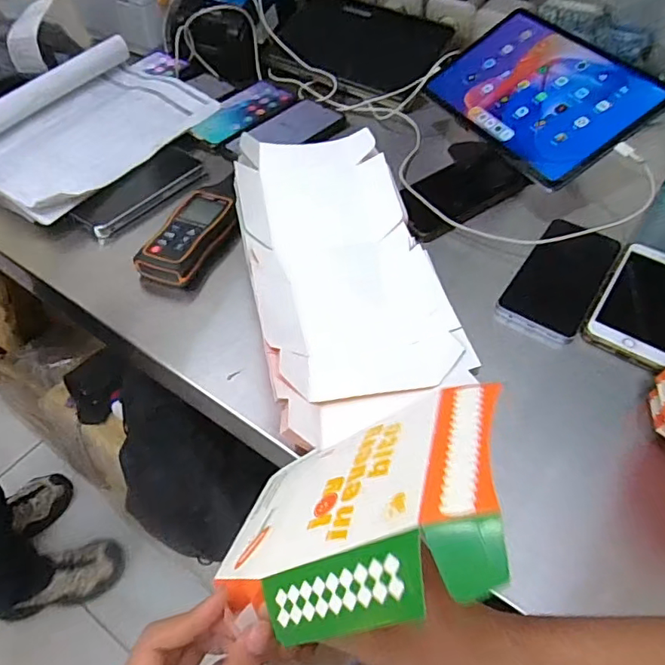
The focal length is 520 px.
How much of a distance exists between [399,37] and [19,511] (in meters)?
1.196

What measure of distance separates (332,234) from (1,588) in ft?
3.189

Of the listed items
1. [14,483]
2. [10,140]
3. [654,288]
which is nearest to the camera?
[10,140]

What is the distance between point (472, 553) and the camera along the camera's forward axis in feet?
0.715

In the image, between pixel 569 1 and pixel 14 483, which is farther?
pixel 14 483

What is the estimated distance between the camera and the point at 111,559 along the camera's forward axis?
107.6 cm

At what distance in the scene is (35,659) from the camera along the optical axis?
978 millimetres

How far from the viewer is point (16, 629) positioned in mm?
991

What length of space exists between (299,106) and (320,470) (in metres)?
0.535

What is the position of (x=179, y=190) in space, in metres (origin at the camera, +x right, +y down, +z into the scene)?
(-0.182, -0.168, 0.616)

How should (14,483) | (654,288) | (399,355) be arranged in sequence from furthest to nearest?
(14,483) → (654,288) → (399,355)

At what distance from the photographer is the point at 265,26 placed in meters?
0.784

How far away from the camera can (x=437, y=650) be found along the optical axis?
273 mm

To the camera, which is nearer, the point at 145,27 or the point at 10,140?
the point at 10,140

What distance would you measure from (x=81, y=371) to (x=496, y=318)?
20.51 inches

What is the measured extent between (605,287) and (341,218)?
0.897 ft

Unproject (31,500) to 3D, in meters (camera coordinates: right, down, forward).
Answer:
(-0.669, 0.373, 1.134)

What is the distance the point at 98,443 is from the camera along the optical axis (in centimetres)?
68.0

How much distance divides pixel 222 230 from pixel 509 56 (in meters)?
0.424

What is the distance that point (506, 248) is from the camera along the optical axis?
0.566 meters

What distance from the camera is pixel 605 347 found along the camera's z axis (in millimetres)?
488

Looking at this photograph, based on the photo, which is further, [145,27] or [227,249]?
[145,27]

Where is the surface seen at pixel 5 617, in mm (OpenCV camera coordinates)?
(-637, 556, 990)
